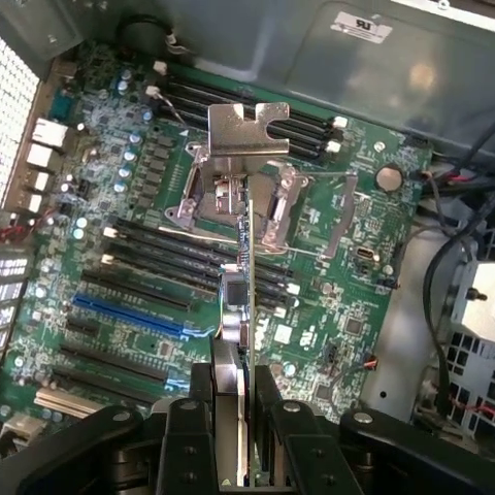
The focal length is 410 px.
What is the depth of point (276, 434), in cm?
9.6
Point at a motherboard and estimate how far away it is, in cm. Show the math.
Location: (120, 314)
Edge pixels: (36, 229), (383, 318)
Apparent span = √((383 - 36)² + (318 - 229)²) = 358 px
Actual span ≈ 28.9 cm
Distance = focal length × actual span / apparent span = 410 × 28.9 / 358 = 33.1 cm
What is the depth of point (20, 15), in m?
0.225
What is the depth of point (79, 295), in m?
0.321
